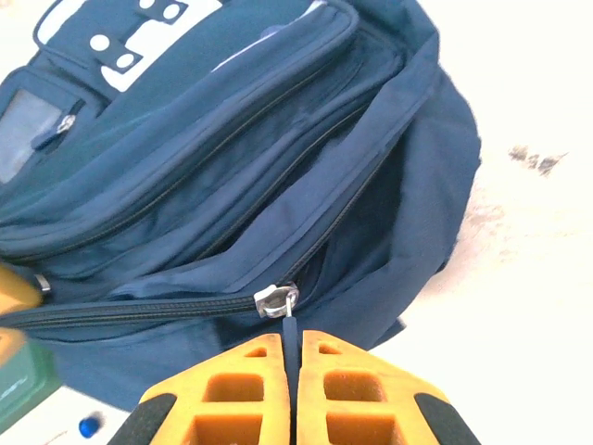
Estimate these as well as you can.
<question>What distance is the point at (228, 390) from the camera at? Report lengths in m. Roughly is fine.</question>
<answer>0.07 m.</answer>
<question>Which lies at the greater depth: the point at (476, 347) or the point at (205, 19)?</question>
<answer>The point at (205, 19).</answer>
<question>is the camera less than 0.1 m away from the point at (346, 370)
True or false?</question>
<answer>True.</answer>
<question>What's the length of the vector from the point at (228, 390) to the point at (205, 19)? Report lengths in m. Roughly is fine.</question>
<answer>0.29 m.</answer>
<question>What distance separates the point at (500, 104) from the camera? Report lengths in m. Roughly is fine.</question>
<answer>0.26 m.</answer>
